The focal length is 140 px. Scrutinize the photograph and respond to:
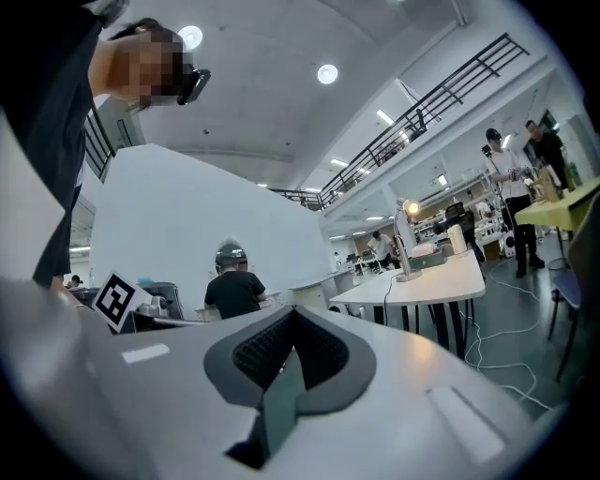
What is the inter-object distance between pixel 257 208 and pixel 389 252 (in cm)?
323.2

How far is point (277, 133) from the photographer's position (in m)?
4.807

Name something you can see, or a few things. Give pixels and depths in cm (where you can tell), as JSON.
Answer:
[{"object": "lamp", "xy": [409, 211], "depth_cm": 63.8}, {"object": "white table", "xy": [441, 278]}]

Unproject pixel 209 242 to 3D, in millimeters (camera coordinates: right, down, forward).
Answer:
(-1209, 89, 1801)

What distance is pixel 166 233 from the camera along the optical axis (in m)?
1.509

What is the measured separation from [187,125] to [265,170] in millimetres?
3910

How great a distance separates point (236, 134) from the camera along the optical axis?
14.535 ft

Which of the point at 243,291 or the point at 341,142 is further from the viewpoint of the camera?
the point at 341,142

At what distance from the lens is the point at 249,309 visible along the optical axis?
3.595 ft

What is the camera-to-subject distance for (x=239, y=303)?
42.29 inches

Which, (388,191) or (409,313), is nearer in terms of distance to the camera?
(409,313)

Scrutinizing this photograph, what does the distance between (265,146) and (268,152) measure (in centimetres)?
33.4

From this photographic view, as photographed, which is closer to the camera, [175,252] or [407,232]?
[175,252]

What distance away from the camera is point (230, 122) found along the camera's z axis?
389.8 cm

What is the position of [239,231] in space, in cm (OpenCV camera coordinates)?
(-86.4, -7.5, 207.5)

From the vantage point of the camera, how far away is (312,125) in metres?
4.650

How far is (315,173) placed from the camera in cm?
685.9

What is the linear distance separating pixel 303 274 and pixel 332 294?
1.966 feet
